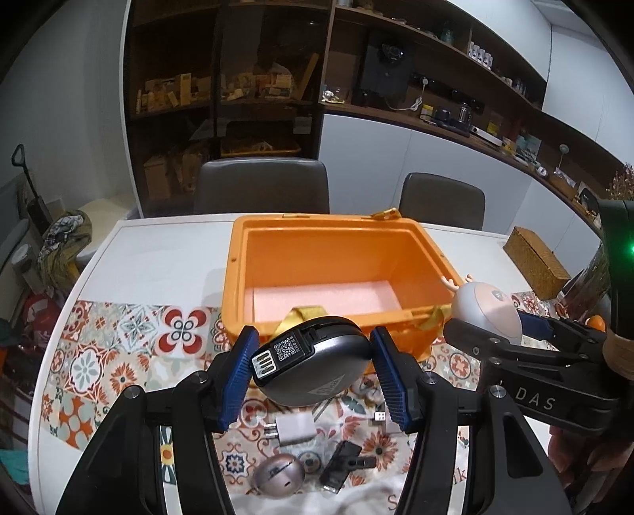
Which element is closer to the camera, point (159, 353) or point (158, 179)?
point (159, 353)

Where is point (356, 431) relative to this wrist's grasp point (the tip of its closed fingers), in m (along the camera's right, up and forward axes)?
(0.056, -0.180, 0.137)

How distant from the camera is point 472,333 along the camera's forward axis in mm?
125

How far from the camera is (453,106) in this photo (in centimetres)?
113.8

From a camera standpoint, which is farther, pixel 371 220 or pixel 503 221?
pixel 503 221

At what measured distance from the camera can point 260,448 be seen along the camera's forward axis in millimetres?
239

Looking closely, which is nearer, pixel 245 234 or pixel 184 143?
pixel 245 234

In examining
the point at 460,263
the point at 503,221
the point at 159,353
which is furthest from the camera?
the point at 503,221

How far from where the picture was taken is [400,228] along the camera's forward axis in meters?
0.385

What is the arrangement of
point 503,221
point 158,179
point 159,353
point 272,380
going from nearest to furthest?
point 272,380
point 159,353
point 158,179
point 503,221

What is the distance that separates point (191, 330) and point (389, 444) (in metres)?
0.341

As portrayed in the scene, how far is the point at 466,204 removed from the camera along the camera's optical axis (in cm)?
70.1

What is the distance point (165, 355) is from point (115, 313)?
0.154 meters

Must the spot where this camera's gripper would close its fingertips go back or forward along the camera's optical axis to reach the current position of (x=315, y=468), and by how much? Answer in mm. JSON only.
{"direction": "forward", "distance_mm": 95}

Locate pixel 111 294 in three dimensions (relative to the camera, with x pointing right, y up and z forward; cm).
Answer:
(-40.8, -5.1, 36.3)

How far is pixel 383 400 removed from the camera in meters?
0.286

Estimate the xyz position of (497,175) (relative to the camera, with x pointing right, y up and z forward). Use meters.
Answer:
(1.105, 0.567, 1.084)

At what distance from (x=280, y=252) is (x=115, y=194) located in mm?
1542

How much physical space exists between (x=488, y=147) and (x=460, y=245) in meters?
0.948

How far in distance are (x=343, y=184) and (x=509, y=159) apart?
111.9 centimetres

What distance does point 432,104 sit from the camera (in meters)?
1.125

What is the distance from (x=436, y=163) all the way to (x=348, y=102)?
0.522m

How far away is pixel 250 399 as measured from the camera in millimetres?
286

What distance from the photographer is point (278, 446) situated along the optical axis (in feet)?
0.802

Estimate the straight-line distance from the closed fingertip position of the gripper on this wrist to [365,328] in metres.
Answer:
0.111

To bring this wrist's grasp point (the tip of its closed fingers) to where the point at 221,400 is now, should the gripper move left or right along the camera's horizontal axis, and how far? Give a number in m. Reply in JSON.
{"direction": "left", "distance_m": 0.029}

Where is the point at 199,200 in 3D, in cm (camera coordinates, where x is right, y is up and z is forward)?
(-31.6, 19.1, 60.5)
